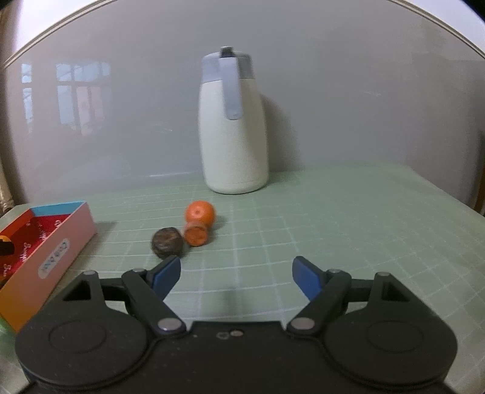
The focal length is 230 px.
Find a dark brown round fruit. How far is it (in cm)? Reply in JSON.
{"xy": [167, 242], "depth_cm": 24.5}
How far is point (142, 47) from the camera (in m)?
0.380
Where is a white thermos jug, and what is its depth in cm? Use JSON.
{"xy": [232, 133], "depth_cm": 35.7}
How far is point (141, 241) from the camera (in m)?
0.288
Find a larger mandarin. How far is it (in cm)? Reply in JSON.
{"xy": [199, 212], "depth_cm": 28.6}
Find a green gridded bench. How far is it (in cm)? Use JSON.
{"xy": [349, 218], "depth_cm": 29.8}
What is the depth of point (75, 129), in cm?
44.8
